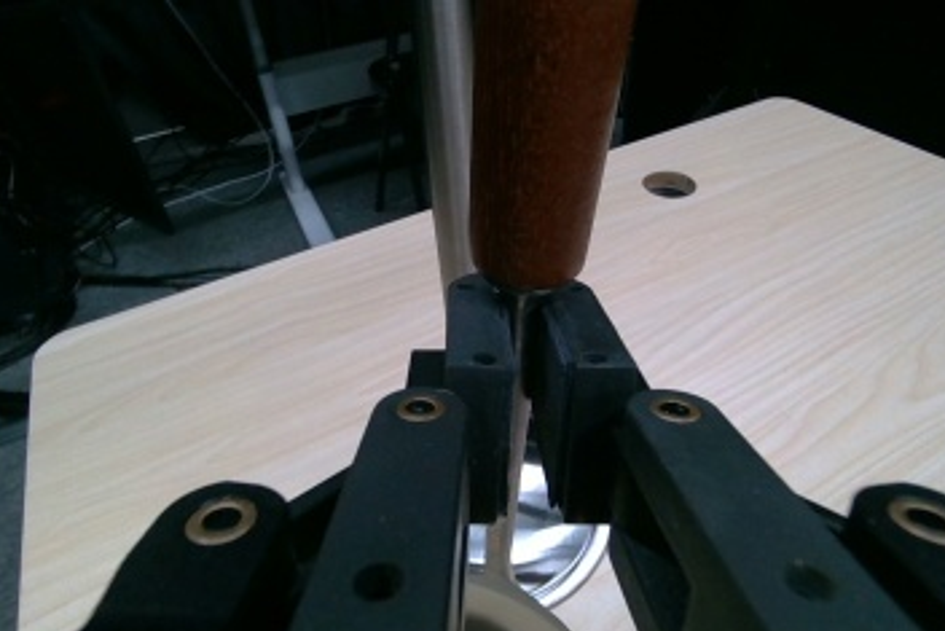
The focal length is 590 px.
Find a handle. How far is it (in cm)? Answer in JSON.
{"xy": [551, 44], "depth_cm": 7.4}
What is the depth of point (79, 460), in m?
0.358
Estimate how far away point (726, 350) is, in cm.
39.7
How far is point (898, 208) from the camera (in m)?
0.508
